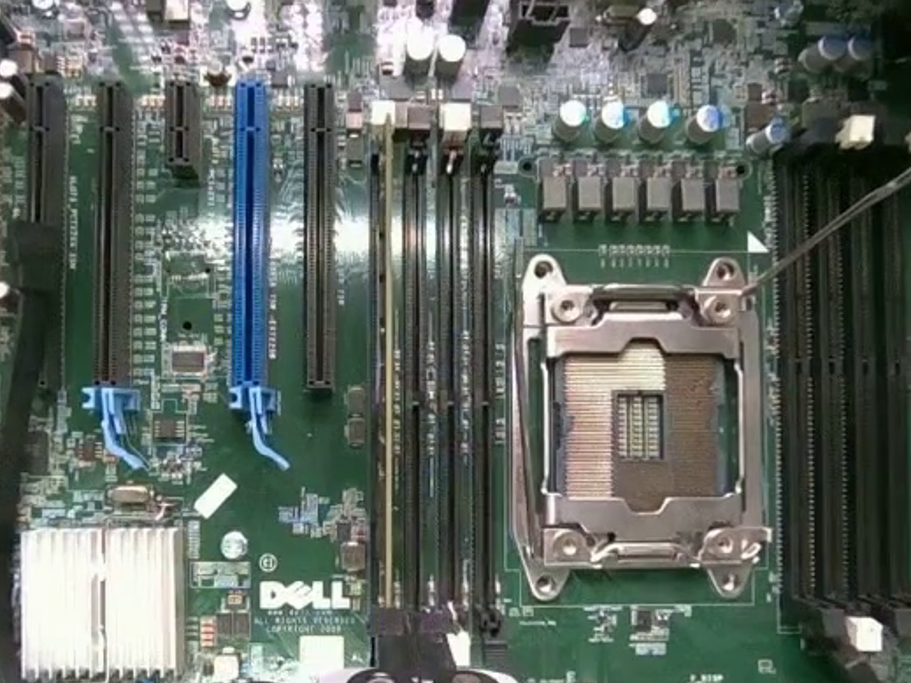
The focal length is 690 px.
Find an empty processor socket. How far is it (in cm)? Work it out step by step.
Position in the image: (645, 422)
Edges: (634, 286), (641, 567)
Span in pixels = sqrt((641 - 634)**2 + (567 - 286)**2) = 281 px
Actual span ~ 8.3 cm
Depth = focal length * actual span / span in pixels = 690 * 8.3 / 281 = 20.4 cm
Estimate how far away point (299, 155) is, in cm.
21.0
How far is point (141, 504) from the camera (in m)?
0.205
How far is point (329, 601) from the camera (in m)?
0.205
